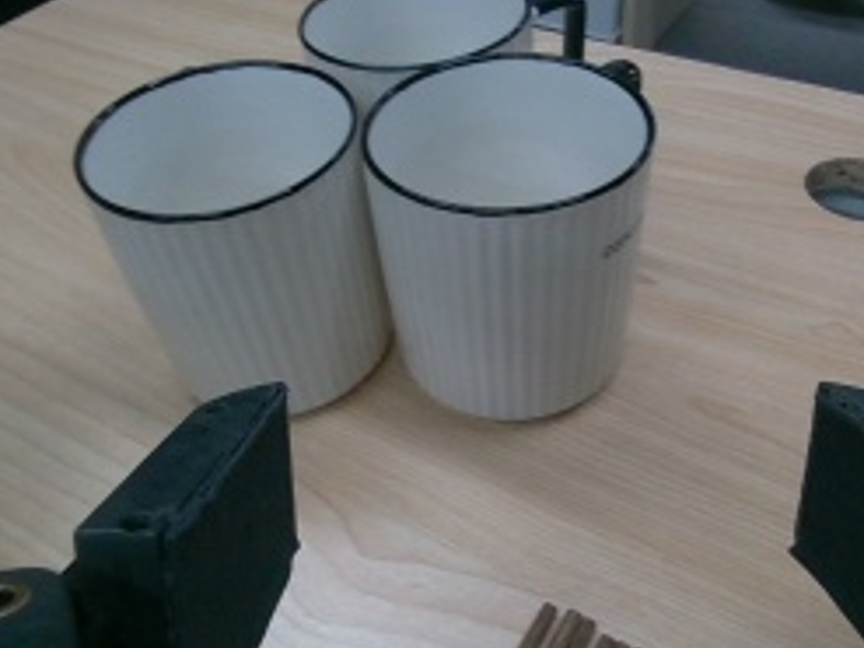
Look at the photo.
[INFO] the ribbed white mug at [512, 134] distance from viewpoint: 26.2 centimetres
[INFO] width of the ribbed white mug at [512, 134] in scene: 7.7 centimetres
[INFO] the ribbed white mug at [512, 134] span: 12.1 centimetres
